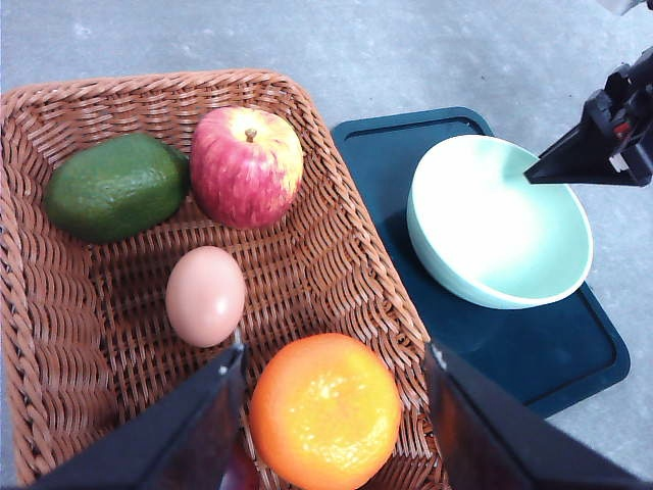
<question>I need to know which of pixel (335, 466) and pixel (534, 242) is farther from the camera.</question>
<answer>pixel (534, 242)</answer>
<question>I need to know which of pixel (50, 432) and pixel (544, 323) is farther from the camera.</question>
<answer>pixel (544, 323)</answer>
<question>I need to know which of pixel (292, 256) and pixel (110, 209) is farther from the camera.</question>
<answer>pixel (292, 256)</answer>
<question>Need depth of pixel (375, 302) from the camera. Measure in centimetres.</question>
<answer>around 27.9 centimetres</answer>
